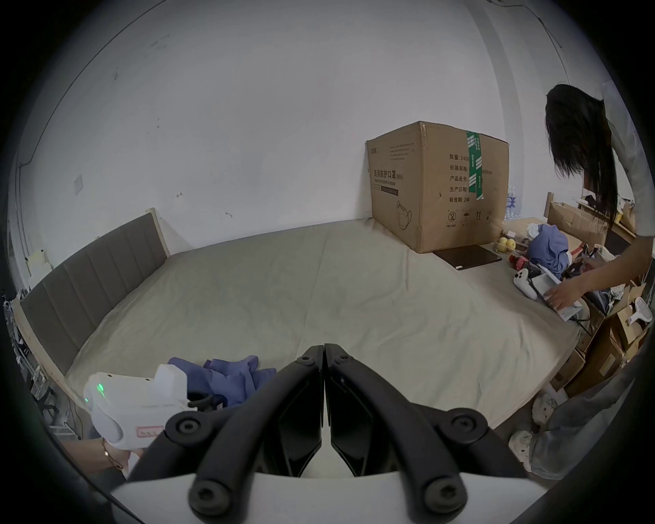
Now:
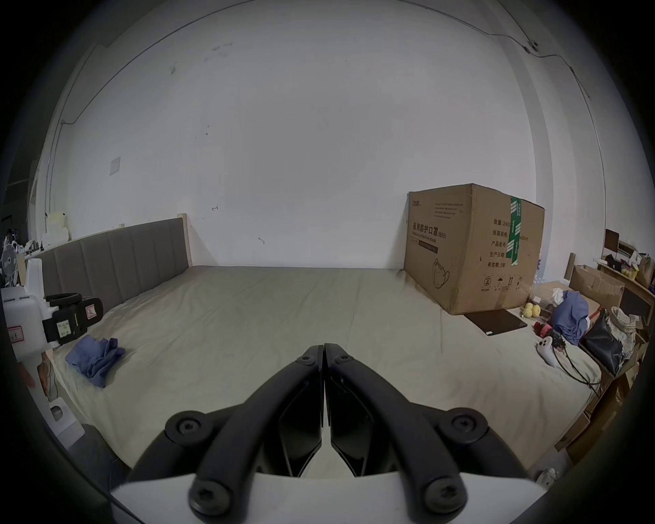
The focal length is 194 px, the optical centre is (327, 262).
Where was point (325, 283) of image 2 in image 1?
[294, 241]
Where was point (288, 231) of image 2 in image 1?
[252, 200]
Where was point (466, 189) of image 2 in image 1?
[415, 128]
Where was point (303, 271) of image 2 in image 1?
[272, 235]
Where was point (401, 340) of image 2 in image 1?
[365, 281]
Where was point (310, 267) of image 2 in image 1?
[279, 231]
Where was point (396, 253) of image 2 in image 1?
[363, 203]
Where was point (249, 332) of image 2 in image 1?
[224, 299]
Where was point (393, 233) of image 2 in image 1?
[356, 184]
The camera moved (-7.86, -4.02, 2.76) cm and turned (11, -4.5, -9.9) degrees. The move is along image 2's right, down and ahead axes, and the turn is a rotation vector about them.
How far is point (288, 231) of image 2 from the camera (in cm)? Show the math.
In image 1: (252, 200)
Lens distortion: too large to triangulate
Depth by eye ≈ 117.0 cm
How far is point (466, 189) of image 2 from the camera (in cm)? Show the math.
In image 1: (415, 128)
Lens distortion: too large to triangulate
Depth by eye ≈ 54.1 cm
